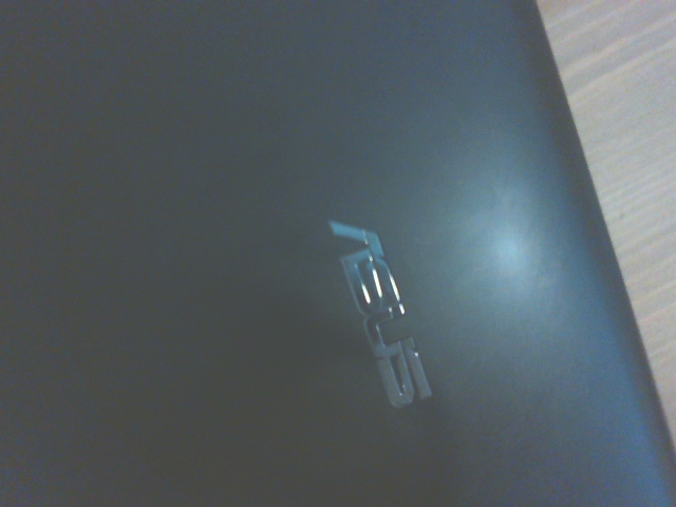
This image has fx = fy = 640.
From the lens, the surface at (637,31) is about 19 cm away.
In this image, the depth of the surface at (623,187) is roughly 19 cm.
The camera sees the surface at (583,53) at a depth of 19 cm.
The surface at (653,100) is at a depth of 19 cm.
